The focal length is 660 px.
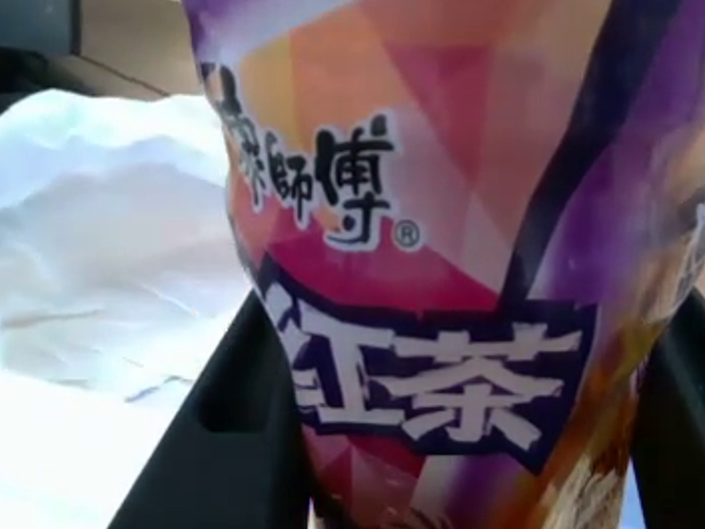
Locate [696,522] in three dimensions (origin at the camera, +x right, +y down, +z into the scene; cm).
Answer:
(4.0, 3.0, 7.2)

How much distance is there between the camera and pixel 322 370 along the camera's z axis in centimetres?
7.4

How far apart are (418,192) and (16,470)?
274 millimetres

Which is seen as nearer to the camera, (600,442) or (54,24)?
(600,442)

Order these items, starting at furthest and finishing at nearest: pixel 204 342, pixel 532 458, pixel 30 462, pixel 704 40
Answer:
1. pixel 204 342
2. pixel 30 462
3. pixel 532 458
4. pixel 704 40

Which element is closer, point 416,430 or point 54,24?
point 416,430

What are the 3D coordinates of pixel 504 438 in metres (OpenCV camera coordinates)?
(0.017, 0.020, 0.073)

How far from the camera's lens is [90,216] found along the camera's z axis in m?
0.445

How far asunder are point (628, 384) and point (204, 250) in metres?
0.441

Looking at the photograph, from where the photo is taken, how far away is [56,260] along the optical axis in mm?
436

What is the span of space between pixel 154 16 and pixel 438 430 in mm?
734

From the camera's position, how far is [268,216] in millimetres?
68

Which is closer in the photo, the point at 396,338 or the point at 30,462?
the point at 396,338

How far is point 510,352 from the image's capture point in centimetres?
6.7

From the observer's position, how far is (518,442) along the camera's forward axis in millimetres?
73

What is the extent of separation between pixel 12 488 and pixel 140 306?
0.177 meters

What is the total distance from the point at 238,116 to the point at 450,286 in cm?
2.7

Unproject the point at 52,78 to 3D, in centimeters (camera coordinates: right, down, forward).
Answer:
(-35.7, -22.2, 80.5)

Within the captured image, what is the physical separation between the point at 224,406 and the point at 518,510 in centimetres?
4.0

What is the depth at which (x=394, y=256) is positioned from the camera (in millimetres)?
63

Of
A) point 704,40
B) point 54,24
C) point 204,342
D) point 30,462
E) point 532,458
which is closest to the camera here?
point 704,40

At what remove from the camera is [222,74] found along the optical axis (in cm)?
6.4

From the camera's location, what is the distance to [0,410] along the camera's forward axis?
0.301 m
